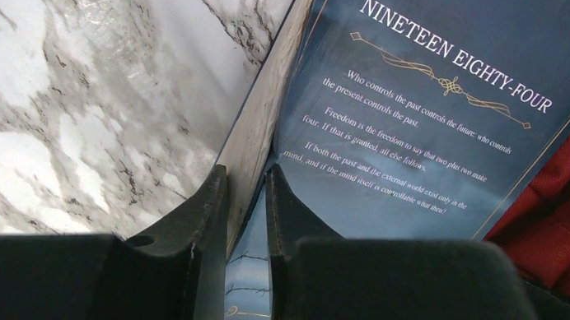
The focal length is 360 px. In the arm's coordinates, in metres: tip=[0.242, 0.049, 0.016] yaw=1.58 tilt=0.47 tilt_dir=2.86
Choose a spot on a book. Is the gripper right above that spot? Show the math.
Book: pixel (433, 77)
Spot straight below the gripper: (249, 171)
Gap right in the image ~ 0.074 m
Gap up in the image ~ 0.037 m
Image right, in the arm's axes = (cos(yaw), sin(yaw)) = (cos(1.58), sin(1.58)) = (-0.009, 1.000)
Image up, in the arm's axes = (-sin(yaw), cos(yaw)) = (-1.000, -0.009)
Move = gap right * image right + gap up * image up = 0.074 * (-0.009, 1.000) + 0.037 * (-1.000, -0.009) = (-0.038, 0.074) m
Goal = tip + move = (0.242, 0.049) + (-0.038, 0.074) = (0.204, 0.123) m
Distance to move = sqrt((-0.038)**2 + 0.074**2) = 0.083 m
Lined up (within 0.02 m)? 0.083 >= 0.02, so no
